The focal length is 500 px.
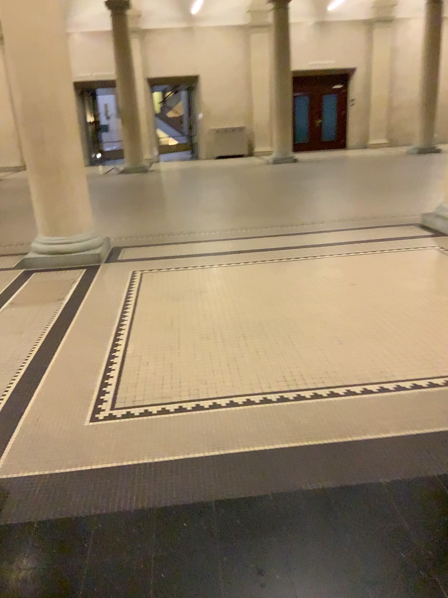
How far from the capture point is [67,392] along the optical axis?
8.18 feet

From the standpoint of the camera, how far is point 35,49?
428 cm

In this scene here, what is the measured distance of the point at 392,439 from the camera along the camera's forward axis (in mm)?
1980

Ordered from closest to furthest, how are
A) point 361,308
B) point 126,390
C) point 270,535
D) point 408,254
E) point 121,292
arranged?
point 270,535 < point 126,390 < point 361,308 < point 121,292 < point 408,254

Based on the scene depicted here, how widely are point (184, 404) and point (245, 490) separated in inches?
25.6

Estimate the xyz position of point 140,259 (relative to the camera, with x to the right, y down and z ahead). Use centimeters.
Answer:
(-81, -32, 486)

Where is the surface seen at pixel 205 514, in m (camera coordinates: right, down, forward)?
(-0.06, 0.75, 1.68)

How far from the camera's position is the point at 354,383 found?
244 cm

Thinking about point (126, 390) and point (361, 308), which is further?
point (361, 308)

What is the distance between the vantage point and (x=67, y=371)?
8.89 feet

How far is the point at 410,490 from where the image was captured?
173cm

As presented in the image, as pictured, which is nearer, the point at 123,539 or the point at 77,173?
the point at 123,539

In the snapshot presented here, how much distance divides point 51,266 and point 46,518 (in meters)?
3.37

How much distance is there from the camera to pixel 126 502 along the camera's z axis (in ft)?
5.77

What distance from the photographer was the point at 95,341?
3.08 meters

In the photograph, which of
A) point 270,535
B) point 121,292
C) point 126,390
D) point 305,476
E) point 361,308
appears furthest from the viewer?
point 121,292

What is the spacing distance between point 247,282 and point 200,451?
216cm

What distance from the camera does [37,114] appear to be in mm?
4469

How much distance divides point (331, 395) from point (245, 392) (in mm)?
409

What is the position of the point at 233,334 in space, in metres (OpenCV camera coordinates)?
(0.06, 0.26, 3.07)

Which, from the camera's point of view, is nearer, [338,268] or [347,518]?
[347,518]

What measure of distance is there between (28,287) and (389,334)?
293cm

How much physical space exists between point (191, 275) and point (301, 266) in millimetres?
982
